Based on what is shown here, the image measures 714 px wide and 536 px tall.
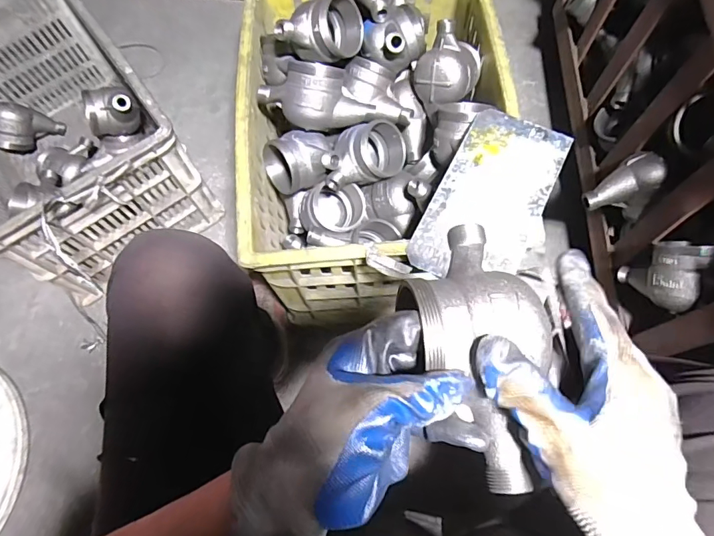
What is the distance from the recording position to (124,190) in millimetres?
685

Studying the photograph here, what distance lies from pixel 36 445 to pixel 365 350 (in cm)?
76.9

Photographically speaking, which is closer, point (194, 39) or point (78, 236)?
point (78, 236)

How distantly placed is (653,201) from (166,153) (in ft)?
2.205

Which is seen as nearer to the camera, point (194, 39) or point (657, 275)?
point (657, 275)

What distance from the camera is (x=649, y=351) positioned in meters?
0.573

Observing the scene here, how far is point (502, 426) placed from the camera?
0.260 meters

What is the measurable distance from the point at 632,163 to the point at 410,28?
13.62 inches

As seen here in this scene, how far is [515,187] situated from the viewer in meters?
0.544

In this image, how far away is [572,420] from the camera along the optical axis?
22.4 centimetres

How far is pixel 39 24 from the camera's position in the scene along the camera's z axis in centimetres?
82.8

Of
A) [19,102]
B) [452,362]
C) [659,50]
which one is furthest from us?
[19,102]

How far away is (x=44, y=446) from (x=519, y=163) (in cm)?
84.7

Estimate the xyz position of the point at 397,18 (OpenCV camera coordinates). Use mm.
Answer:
(56, -341, 626)

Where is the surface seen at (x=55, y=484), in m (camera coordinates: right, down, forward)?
(-0.486, 0.349, 0.739)

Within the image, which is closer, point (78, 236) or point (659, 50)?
point (659, 50)

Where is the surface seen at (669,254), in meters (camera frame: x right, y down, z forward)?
(0.369, -0.016, 0.542)

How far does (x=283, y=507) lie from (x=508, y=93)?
0.549 m

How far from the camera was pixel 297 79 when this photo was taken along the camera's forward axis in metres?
0.593

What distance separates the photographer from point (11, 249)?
63.5 centimetres

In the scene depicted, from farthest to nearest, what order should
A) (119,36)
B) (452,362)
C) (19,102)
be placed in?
(119,36)
(19,102)
(452,362)

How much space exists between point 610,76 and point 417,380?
2.233 feet

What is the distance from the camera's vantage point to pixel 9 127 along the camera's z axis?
34.19 inches
